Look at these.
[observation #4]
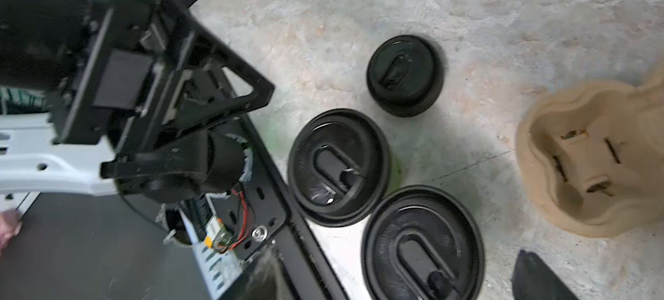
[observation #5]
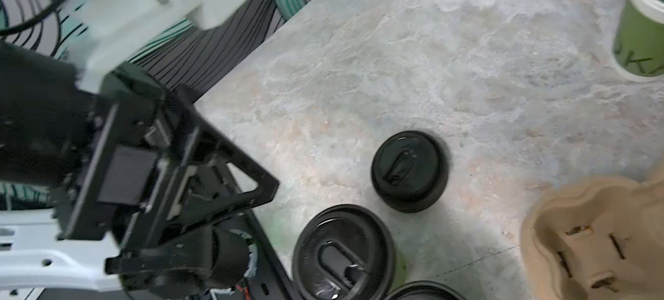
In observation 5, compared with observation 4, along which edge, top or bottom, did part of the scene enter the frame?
Top.

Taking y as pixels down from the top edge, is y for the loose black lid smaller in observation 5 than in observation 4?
No.

